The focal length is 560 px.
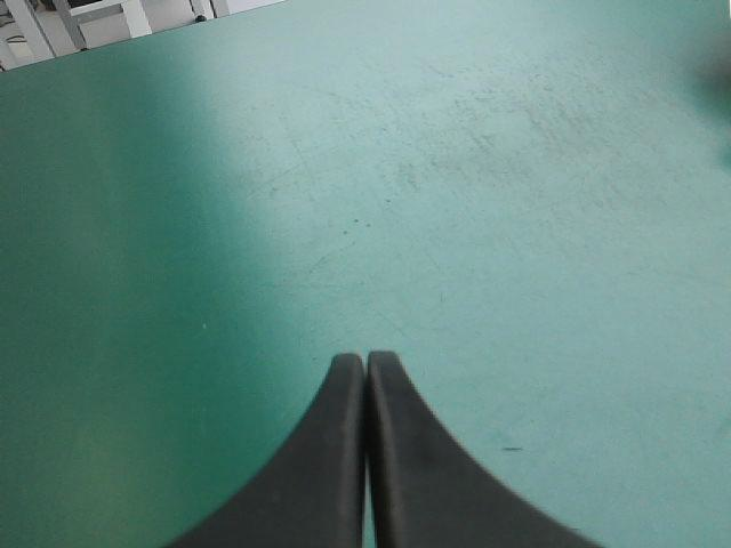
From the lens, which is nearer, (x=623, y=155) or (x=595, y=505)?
(x=595, y=505)

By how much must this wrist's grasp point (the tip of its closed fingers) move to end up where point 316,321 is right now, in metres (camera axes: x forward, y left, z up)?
(0.217, 0.028, -0.014)

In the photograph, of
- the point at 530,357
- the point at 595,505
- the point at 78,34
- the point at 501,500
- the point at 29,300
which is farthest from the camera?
the point at 78,34

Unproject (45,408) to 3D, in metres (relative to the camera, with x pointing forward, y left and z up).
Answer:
(0.319, 0.176, -0.091)

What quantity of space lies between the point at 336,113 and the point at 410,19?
18.3 cm

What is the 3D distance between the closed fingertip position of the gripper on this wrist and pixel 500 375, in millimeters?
194

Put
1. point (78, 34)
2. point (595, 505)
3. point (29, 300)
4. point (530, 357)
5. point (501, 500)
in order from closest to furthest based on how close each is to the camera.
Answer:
point (501, 500) → point (595, 505) → point (530, 357) → point (29, 300) → point (78, 34)

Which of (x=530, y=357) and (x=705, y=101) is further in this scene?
(x=705, y=101)

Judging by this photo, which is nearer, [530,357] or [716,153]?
[530,357]

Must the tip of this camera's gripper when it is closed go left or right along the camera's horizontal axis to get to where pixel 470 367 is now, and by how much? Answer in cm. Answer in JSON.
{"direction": "right", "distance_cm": 5.7}

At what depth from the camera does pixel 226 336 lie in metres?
0.338

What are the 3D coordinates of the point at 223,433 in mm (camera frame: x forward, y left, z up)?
(294, 71, -97)

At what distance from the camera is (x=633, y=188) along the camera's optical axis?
383 millimetres

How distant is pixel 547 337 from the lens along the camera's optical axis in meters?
0.310

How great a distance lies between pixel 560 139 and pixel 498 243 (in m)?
0.122

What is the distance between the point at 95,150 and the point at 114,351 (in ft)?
0.763

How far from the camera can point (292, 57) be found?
58.1 centimetres

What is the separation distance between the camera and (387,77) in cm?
53.0

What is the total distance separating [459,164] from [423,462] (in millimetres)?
366

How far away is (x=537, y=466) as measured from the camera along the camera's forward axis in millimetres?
262

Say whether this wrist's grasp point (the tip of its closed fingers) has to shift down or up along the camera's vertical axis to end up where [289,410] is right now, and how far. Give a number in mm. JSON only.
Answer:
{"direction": "down", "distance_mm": 55}

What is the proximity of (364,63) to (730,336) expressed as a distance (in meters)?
0.390

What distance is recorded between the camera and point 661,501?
0.804 feet

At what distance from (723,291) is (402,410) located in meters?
0.298

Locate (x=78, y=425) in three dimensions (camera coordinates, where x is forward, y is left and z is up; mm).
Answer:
(308, 153, -97)

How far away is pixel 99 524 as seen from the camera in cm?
26.9

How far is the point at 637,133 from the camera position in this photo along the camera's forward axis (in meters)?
0.424
